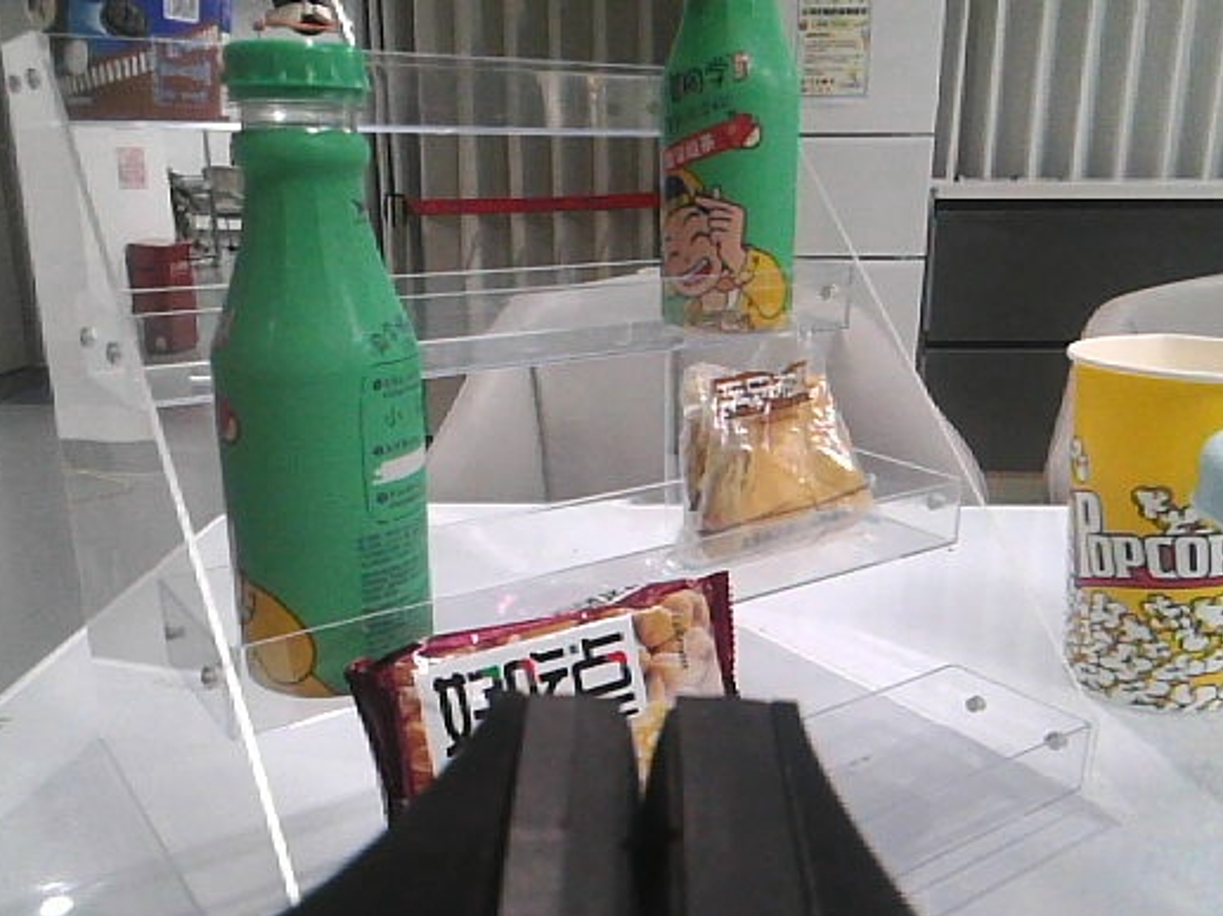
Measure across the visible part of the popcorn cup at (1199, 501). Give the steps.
Actual size ≈ 19.6 cm
Opposite edges: (1198, 709), (1201, 337)
Size in pixels = √((1201 − 1198)² + (709 − 337)²) = 372 px
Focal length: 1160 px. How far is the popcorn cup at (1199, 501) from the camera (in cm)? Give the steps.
Depth = focal length × actual size / size in pixels = 1160 × 19.6 / 372 = 61.1 cm
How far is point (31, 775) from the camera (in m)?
0.541
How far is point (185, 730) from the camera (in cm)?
58.1
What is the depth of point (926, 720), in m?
0.587
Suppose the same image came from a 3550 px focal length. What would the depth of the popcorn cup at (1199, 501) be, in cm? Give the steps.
Depth = focal length × actual size / size in pixels = 3550 × 19.6 / 372 = 187.0 cm
